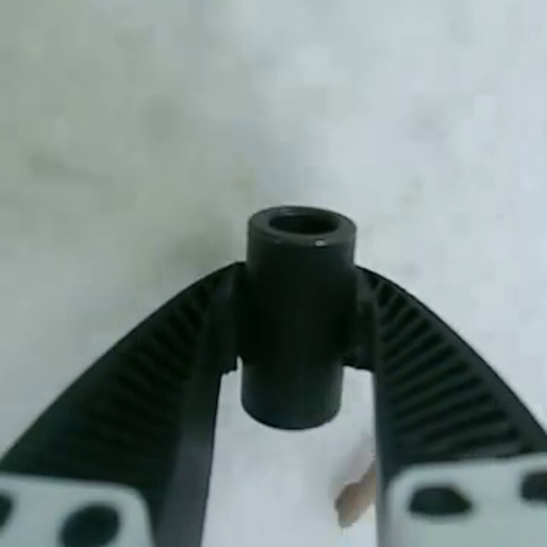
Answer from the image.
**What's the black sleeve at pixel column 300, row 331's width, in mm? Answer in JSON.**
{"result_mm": 19}

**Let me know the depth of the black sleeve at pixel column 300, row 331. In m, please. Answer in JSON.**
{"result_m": 0.116}

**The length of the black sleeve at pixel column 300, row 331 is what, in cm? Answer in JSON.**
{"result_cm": 4.1}

